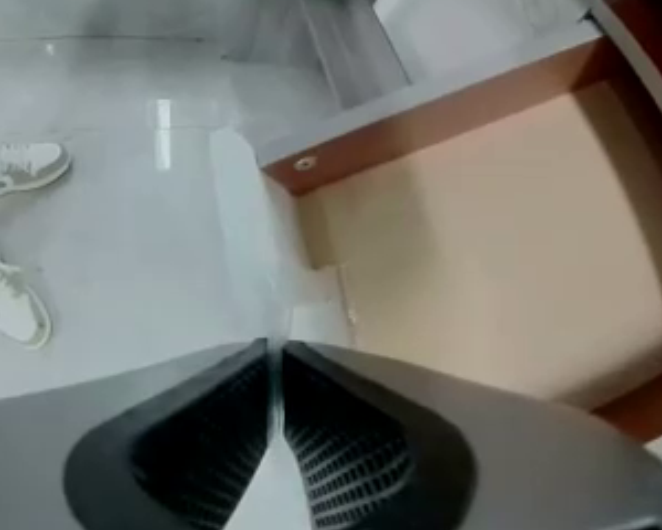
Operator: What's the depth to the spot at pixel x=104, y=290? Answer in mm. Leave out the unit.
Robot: 559
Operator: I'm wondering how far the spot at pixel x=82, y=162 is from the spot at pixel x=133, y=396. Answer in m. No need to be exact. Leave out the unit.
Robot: 0.73
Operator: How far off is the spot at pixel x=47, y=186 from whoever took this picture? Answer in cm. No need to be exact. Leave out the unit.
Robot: 53
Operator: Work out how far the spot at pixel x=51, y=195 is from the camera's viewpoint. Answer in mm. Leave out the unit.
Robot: 534
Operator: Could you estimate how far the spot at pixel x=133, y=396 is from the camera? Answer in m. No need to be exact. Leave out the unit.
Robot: 0.07
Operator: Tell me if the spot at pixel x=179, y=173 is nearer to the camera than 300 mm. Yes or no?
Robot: No
